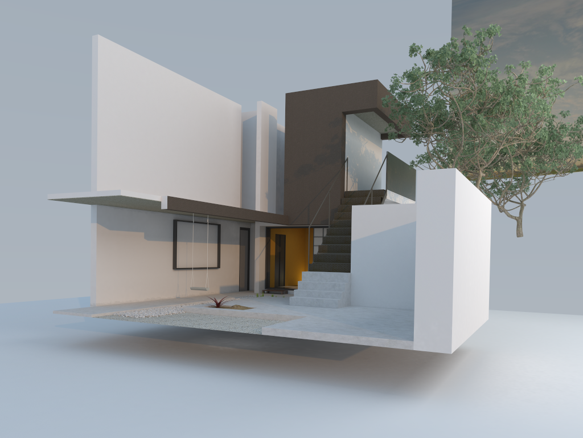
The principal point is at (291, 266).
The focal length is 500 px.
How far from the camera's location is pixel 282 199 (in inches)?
715

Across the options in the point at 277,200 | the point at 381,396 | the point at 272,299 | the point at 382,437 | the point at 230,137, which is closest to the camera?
the point at 382,437

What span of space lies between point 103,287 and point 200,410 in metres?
5.99

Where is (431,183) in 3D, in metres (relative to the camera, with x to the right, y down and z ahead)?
(1.81, -1.08, 6.50)

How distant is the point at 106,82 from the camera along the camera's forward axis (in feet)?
35.9

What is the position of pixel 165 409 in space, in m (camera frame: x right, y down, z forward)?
(-1.50, 1.71, 6.00)

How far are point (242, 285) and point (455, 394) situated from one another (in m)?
10.0

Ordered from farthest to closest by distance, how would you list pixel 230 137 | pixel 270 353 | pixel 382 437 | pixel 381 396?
pixel 230 137 → pixel 270 353 → pixel 381 396 → pixel 382 437

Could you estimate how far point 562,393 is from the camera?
276 inches

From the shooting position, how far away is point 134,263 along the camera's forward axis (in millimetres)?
11821

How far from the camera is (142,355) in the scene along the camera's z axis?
9.13 m

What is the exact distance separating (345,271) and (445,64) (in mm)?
4799

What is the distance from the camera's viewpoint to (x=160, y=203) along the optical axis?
10394 mm

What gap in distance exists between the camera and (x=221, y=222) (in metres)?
14.9

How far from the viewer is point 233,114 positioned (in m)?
15.3

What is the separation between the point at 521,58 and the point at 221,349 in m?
20.2

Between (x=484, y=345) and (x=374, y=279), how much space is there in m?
2.70

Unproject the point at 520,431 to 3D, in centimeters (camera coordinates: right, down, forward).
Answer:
(247, 178, 544)

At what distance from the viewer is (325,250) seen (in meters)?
12.3

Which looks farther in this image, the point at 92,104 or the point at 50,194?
the point at 92,104

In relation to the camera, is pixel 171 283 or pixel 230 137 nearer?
pixel 171 283

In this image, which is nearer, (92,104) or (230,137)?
(92,104)

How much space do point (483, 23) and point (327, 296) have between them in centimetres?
1898
